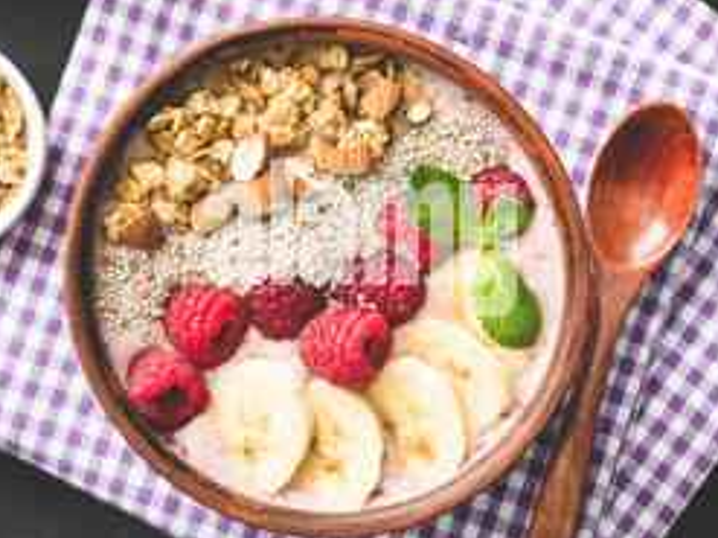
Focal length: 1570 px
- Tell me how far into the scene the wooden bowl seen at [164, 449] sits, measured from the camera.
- approximately 49.6 cm
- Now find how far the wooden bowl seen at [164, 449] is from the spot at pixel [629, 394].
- approximately 15.8 cm
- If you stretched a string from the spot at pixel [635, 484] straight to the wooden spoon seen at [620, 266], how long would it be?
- approximately 8.1 cm
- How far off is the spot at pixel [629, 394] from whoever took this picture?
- approximately 53.1 cm
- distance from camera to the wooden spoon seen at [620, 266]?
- approximately 51.0 cm
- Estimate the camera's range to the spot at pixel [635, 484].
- approximately 53.9 cm
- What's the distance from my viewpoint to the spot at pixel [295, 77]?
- approximately 51.1 cm
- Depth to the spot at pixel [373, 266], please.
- approximately 50.3 cm
